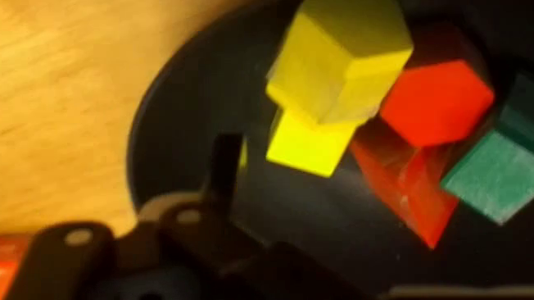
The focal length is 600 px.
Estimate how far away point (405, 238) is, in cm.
26.9
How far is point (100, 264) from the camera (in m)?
0.100
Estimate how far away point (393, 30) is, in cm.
19.4
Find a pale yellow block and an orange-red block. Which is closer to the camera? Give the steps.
Pale yellow block: at (308, 145), depth ≈ 23.1 cm
Orange-red block: at (439, 97), depth ≈ 20.4 cm
Comparison: 20.4 < 23.1
Answer: orange-red block
